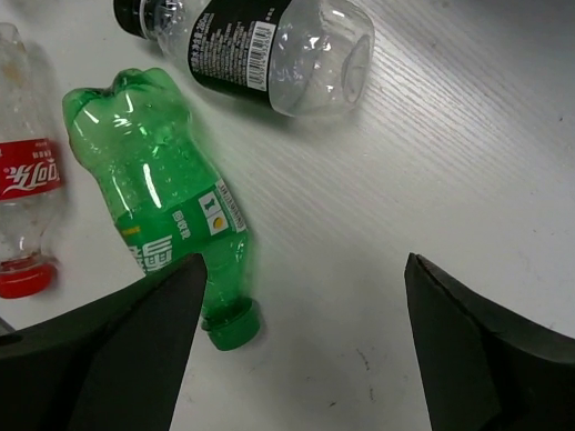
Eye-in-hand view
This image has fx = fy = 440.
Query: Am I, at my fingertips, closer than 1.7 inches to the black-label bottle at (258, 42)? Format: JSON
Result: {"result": false}
